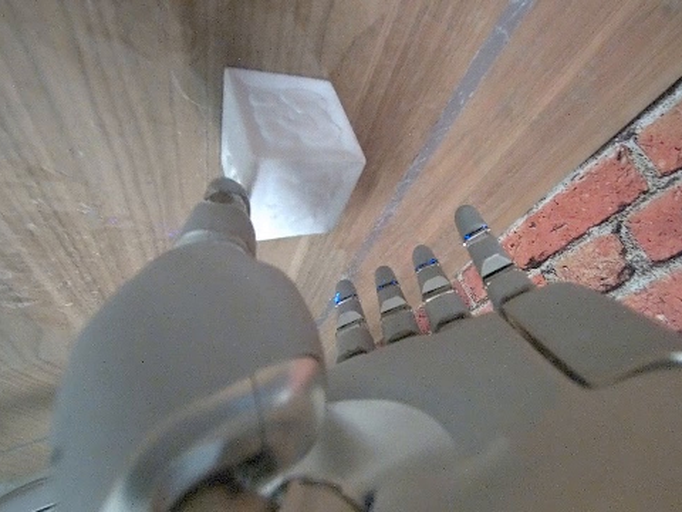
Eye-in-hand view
farther of the point at <634, 226> and the point at <496, 53>	point at <634, 226>
the point at <604, 252> ↔ the point at <121, 272> distance (millimeters)	492
the point at <382, 67> ↔ the point at <634, 226> distance (millimeters)	354
camera-to-point at <121, 272> distance (millimeters)	237
the point at <7, 162> / the point at <580, 171> distance (millimeters)	500
more remote of the point at <580, 171> and the point at <382, 67>	point at <580, 171>
depth at the point at <7, 162> (millimeters)	151
distance from camera to the point at <604, 252> (millimeters)	360
